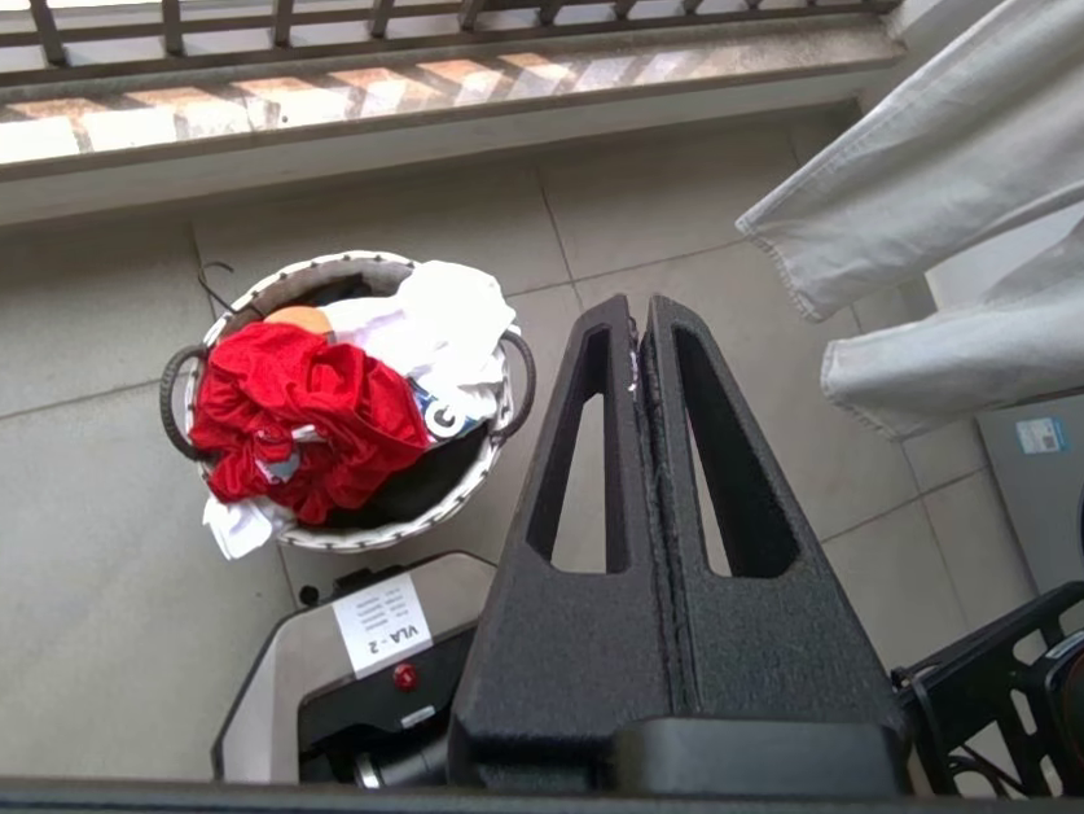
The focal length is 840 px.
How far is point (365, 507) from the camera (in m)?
1.079
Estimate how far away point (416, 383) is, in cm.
105.0
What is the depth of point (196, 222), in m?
1.343
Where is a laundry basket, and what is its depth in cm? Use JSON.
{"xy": [373, 267], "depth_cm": 109.1}
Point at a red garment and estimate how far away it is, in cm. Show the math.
Position in the image: (286, 381)
Opposite edges: (197, 396), (419, 457)
Size in pixels = sqrt((419 - 197)^2 + (457 - 396)^2) = 230 px
True size ≈ 25.2 cm
Distance = focal length * true size / size in pixels = 840 * 25.2 / 230 = 92.0 cm
